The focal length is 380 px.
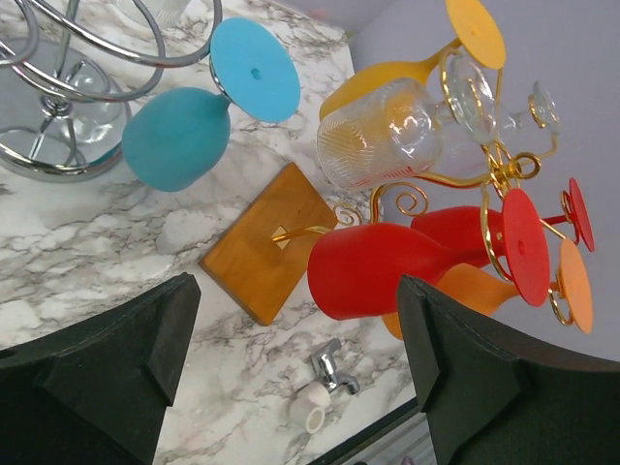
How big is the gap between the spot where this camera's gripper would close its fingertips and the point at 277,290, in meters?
0.365

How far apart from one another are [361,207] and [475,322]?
594 mm

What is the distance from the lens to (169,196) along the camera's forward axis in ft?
1.489

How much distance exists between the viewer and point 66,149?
0.375 meters

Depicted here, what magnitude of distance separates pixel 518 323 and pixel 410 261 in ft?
1.323

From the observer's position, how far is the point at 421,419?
0.683m

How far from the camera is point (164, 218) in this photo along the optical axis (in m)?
0.444

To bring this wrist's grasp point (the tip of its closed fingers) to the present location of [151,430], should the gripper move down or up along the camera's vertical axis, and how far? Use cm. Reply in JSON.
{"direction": "down", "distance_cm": 3.6}

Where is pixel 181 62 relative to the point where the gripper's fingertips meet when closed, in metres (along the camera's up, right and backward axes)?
(0.122, -0.071, -0.074)

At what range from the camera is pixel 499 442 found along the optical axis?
0.071 m

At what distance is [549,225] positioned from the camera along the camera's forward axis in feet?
1.251

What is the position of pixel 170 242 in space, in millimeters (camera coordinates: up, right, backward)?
(-6, -167, -444)

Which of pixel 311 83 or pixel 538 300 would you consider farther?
pixel 311 83

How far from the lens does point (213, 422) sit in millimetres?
437

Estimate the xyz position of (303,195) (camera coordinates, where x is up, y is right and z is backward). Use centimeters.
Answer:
(6.3, -1.4, -57.0)

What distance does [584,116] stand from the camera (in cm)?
50.1

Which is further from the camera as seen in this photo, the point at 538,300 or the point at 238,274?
the point at 238,274

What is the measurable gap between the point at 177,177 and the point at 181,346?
0.798ft

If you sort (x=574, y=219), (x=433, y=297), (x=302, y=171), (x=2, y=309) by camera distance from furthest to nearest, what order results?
(x=302, y=171)
(x=574, y=219)
(x=2, y=309)
(x=433, y=297)

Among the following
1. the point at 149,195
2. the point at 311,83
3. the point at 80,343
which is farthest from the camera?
the point at 311,83

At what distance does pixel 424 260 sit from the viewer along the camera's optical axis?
281mm

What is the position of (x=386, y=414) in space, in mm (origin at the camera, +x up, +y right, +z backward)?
(-293, 121, -626)

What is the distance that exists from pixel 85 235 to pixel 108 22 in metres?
0.259

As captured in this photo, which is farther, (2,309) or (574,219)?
(574,219)

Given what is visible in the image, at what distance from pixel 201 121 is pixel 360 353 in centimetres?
45.0

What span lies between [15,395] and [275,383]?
18.64 inches

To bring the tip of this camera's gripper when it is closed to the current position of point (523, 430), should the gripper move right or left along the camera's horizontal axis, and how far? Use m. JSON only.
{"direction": "right", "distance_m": 0.042}
